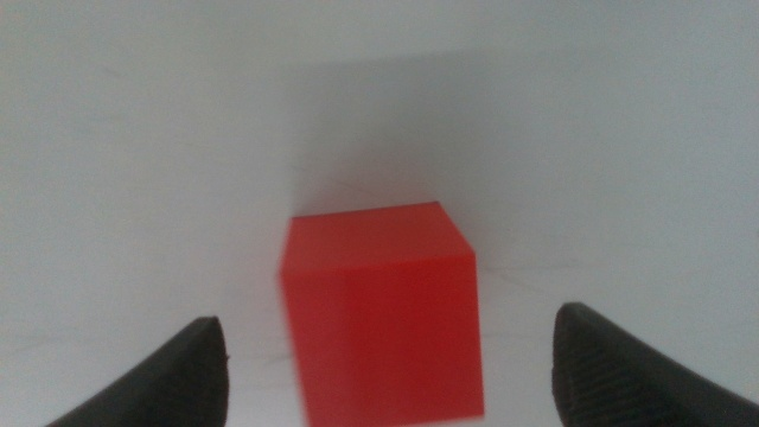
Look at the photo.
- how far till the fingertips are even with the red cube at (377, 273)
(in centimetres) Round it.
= 2
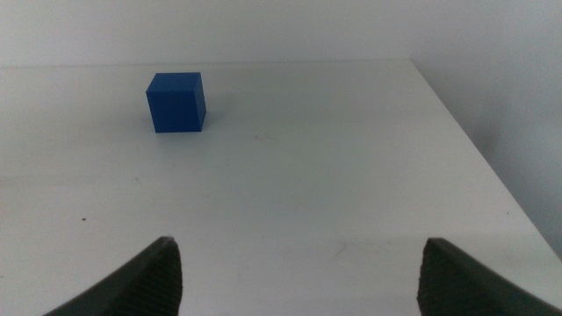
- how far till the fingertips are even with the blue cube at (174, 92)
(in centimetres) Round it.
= 32
